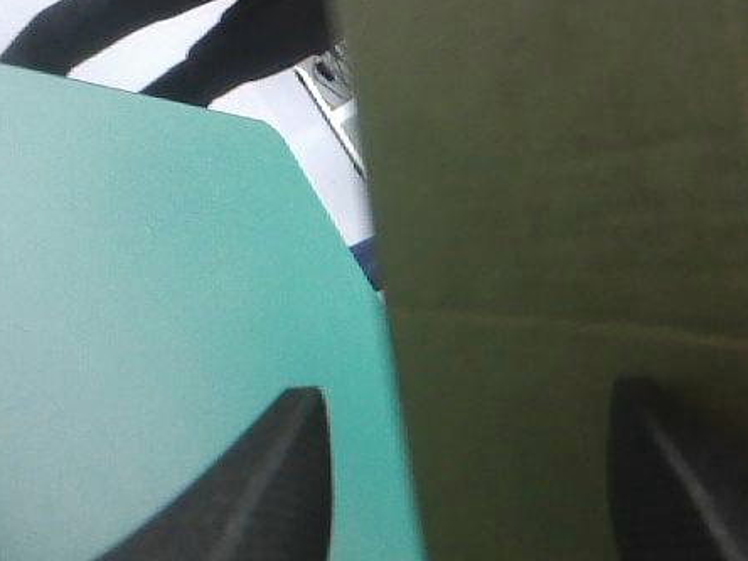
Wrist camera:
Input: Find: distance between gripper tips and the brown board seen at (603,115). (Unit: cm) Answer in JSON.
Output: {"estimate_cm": 5}
